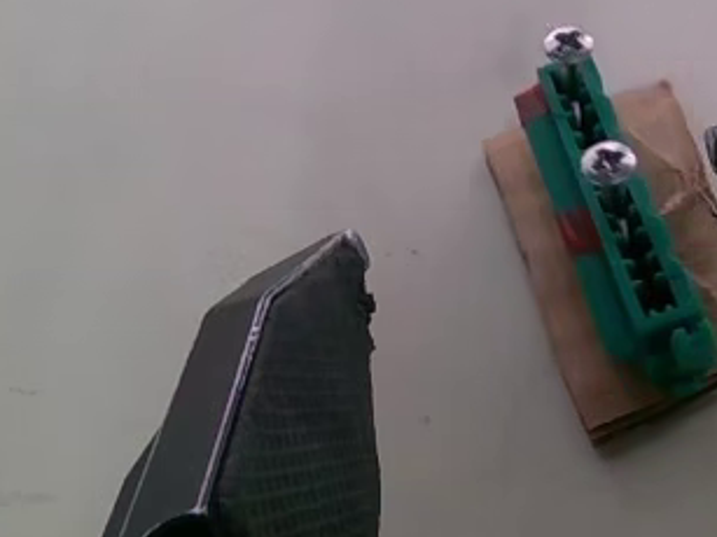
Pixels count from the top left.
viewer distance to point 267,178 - 13 cm
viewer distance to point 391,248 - 12 cm
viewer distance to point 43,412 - 12 cm
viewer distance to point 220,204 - 13 cm
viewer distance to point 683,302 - 10 cm
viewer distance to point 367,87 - 13 cm
